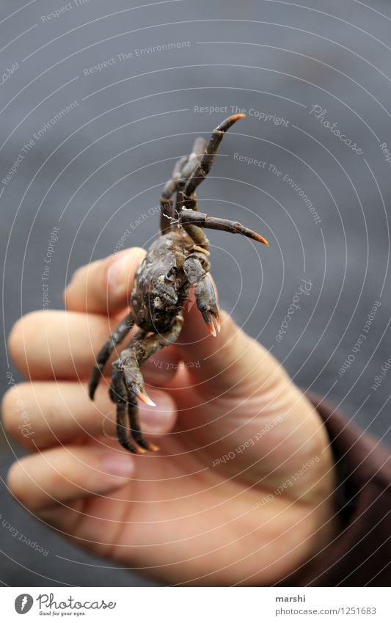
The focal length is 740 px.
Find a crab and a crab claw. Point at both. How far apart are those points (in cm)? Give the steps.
Crab: at (165, 288), depth ≈ 27.0 cm
Crab claw: at (207, 304), depth ≈ 25.0 cm
Gap in the image plane ≈ 1.7 cm
Depth gap = 27.0 - 25.0 = 2.0 cm
Straight-line distance = √(gap in the image plane² + depth gap²) = √(1.7² + 2.0²) = 2.6 cm
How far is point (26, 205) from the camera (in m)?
0.34
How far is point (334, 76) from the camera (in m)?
0.33
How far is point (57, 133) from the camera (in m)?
0.34
